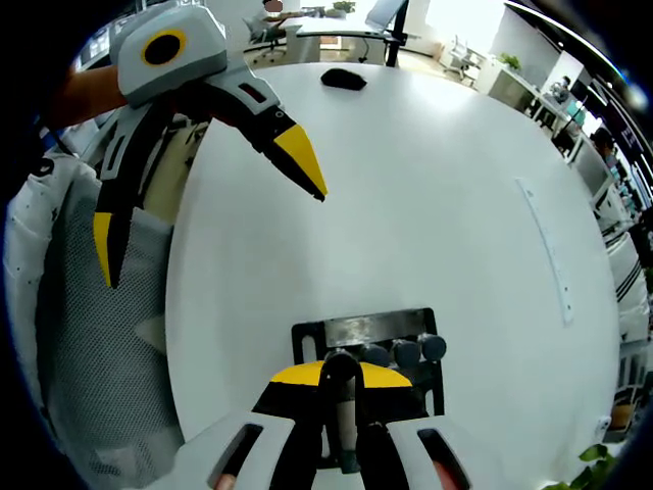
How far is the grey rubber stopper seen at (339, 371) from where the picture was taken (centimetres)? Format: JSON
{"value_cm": 11.6}

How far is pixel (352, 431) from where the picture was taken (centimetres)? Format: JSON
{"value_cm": 13.8}

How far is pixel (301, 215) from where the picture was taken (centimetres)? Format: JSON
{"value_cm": 22.9}

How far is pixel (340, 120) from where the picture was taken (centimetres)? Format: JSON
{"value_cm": 29.4}

